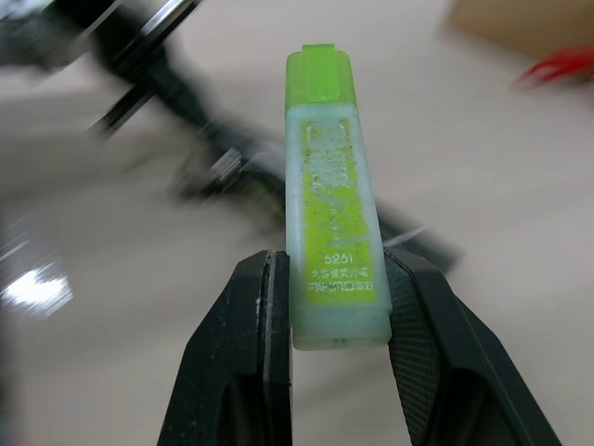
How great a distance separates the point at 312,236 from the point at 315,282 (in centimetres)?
1.2

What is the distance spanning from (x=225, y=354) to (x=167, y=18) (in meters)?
0.246

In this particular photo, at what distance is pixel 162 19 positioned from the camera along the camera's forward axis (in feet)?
0.770

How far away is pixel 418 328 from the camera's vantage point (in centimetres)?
6.8

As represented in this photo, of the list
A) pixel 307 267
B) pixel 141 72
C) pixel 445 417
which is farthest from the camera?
pixel 141 72

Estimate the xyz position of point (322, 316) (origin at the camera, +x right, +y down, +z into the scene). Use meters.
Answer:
(0.006, 0.020, 0.080)

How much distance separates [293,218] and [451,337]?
0.048m

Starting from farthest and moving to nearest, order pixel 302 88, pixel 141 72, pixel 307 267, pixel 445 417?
pixel 141 72 → pixel 302 88 → pixel 307 267 → pixel 445 417

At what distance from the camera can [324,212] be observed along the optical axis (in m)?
0.094

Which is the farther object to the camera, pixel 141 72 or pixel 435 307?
pixel 141 72

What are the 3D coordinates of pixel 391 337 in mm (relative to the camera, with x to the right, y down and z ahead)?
(22, 25, 80)

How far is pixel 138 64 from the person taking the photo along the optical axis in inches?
9.55

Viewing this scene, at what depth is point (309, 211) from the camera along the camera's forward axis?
95 millimetres

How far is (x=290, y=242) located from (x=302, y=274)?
0.034ft

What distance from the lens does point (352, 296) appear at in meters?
0.081

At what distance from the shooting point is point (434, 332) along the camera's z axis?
0.205 ft

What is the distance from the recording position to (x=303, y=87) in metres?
0.121

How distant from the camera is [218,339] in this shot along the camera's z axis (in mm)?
63

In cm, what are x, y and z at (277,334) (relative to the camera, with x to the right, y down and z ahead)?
(-0.3, 2.0, 6.4)

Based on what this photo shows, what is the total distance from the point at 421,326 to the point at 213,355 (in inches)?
1.47

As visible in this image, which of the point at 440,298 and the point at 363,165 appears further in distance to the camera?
the point at 363,165
